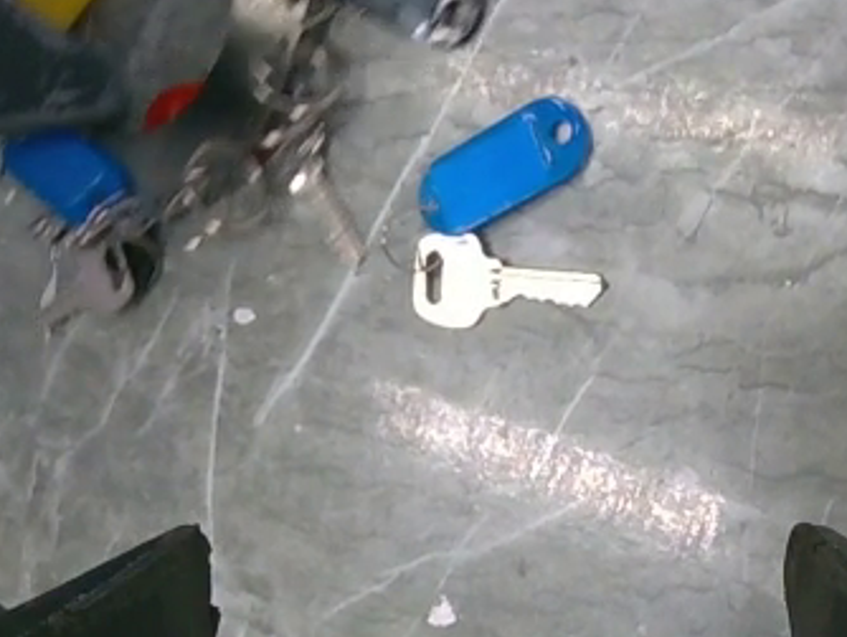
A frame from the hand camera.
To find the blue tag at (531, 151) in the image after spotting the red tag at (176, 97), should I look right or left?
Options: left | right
right
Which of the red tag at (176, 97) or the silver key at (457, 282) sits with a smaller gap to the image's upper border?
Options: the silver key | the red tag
the red tag
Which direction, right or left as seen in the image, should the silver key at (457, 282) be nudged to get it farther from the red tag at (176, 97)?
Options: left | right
right
